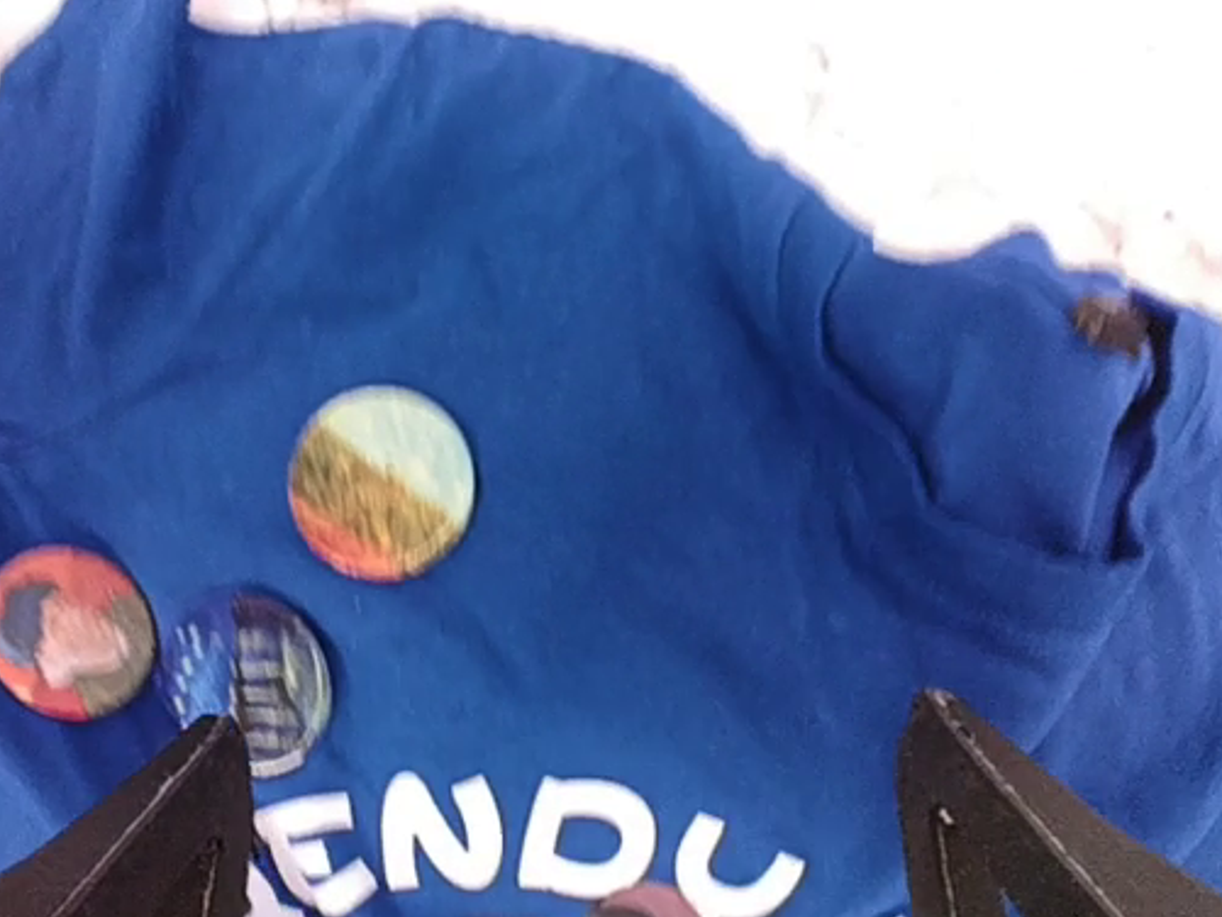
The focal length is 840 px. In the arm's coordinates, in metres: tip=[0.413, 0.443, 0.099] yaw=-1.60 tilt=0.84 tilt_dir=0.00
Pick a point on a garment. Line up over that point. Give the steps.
Garment: pixel (806, 479)
Spot straight below the gripper: (583, 722)
Error right in the image ≈ 0.052 m
Error up in the image ≈ 0.054 m
Image right, in the arm's axes = (cos(yaw), sin(yaw)) = (cos(-1.60), sin(-1.60)) = (-0.029, -1.000)
Image up, in the arm's axes = (-sin(yaw), cos(yaw)) = (1.000, -0.029)
Move = error right * image right + error up * image up = 0.052 * (-0.029, -1.000) + 0.054 * (1.000, -0.029) = (0.052, -0.054) m
New position = tip + move = (0.413, 0.443) + (0.052, -0.054) = (0.465, 0.389) m
Length of the move = sqrt(0.052^2 + (-0.054)^2) = 0.075 m
Lined up to begin with (within 0.02 m)? 0.075 >= 0.02, so no
